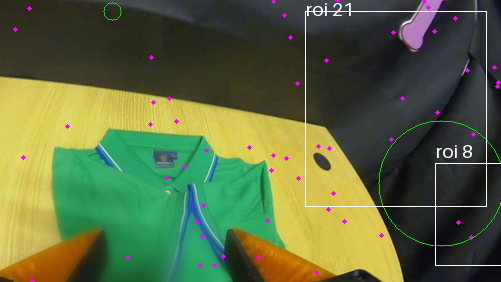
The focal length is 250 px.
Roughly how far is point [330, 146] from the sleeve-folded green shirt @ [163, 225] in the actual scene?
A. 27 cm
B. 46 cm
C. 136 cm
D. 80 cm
B. 46 cm
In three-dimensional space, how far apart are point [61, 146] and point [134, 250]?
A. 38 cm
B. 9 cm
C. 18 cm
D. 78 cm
C. 18 cm
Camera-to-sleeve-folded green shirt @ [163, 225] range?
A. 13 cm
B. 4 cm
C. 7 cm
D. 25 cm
D. 25 cm
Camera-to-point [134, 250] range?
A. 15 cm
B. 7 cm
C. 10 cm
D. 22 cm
D. 22 cm
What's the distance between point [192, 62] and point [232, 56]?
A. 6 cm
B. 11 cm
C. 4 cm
A. 6 cm
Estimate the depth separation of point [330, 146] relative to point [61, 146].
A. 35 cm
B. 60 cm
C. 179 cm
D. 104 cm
A. 35 cm
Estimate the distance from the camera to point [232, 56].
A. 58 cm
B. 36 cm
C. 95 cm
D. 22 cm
B. 36 cm
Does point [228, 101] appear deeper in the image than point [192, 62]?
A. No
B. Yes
B. Yes
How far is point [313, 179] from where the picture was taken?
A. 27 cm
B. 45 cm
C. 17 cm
B. 45 cm
